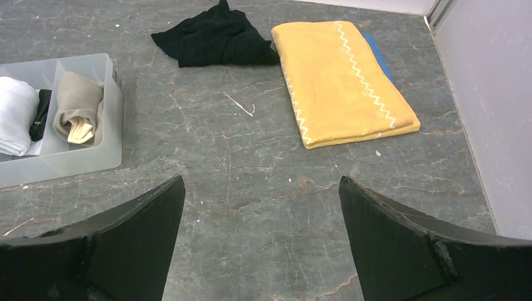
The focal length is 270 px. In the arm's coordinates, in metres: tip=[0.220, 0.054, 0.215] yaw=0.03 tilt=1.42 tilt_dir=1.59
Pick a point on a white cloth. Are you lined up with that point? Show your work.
White cloth: at (19, 95)
Going straight down, the gripper lands at: (256, 252)
Offset right in the image ≈ -0.322 m
Offset up in the image ≈ 0.187 m
Image right, in the arm's axes = (cos(yaw), sin(yaw)) = (cos(0.03), sin(0.03)) = (1.000, 0.030)
Image up, in the arm's axes = (-sin(yaw), cos(yaw)) = (-0.030, 1.000)
Move = offset right × image right + offset up × image up = -0.322 × (1.000, 0.030) + 0.187 × (-0.030, 1.000) = (-0.328, 0.177) m
New position = tip + move = (0.220, 0.054) + (-0.328, 0.177) = (-0.108, 0.231) m
Distance to move = √((-0.328)² + 0.177²) = 0.373 m
Lined up (within 0.02 m)? 0.373 ≥ 0.02, so no
